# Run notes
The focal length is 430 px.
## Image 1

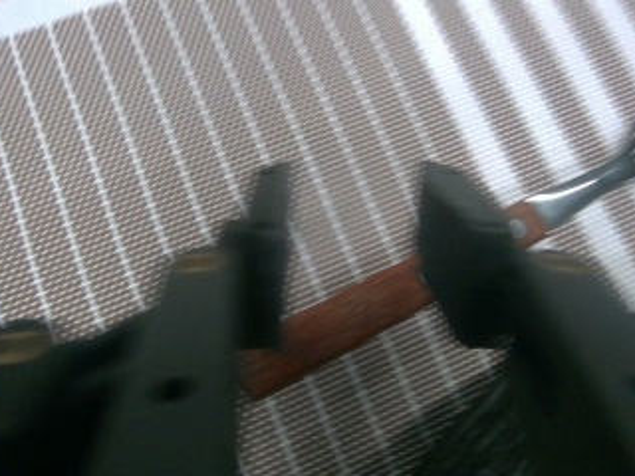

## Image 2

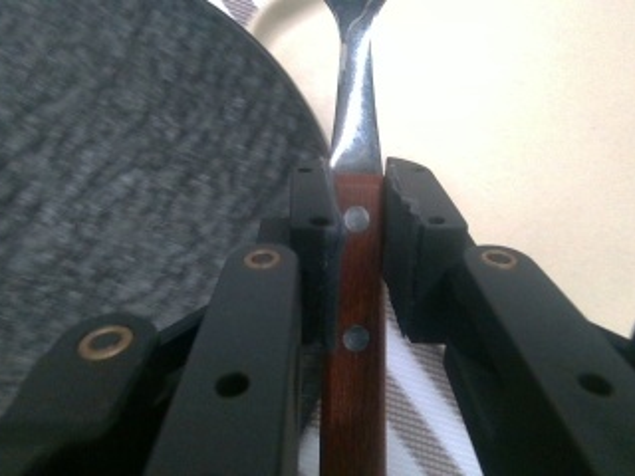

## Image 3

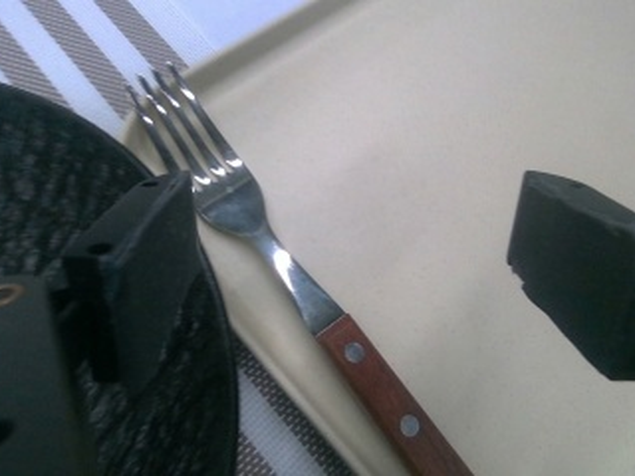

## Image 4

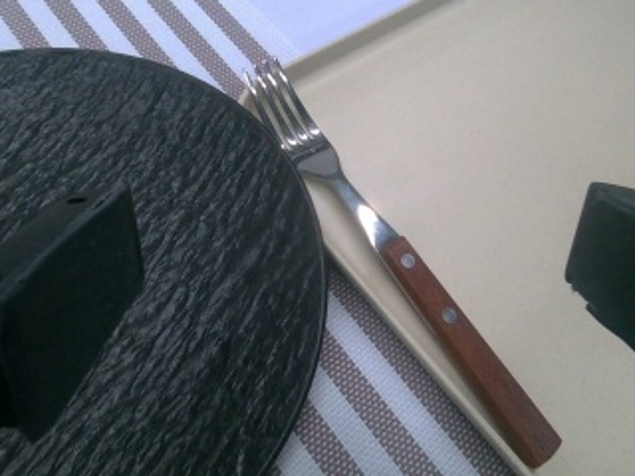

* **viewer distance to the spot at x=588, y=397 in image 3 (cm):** 14.7
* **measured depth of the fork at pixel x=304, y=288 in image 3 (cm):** 14.3
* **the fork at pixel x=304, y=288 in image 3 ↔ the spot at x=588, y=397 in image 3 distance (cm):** 10.7
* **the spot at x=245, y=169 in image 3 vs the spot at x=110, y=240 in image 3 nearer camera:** spot at x=110, y=240 in image 3
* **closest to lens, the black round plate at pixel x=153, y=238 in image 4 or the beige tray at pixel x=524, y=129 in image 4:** black round plate
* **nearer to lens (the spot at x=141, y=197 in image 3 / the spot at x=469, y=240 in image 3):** spot at x=141, y=197 in image 3
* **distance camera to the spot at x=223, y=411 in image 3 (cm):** 11.5
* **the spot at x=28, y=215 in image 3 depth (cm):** 13.4
